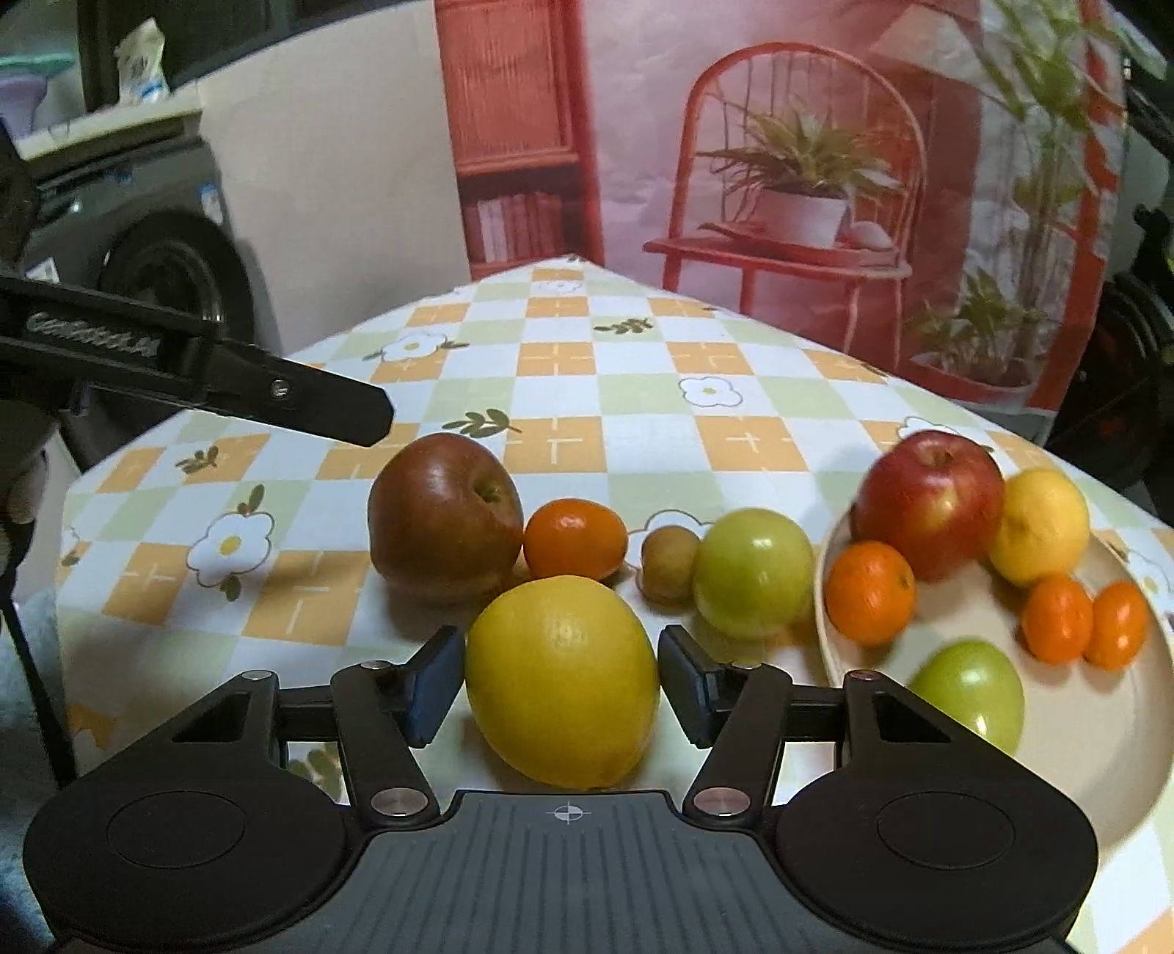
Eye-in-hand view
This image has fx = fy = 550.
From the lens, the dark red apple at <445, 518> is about 185 mm away.
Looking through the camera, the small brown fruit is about 201 mm away.
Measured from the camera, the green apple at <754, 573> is 173 mm away.
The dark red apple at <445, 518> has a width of 59 mm.
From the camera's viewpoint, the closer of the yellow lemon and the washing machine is the yellow lemon.
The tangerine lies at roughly 204 mm from the camera.
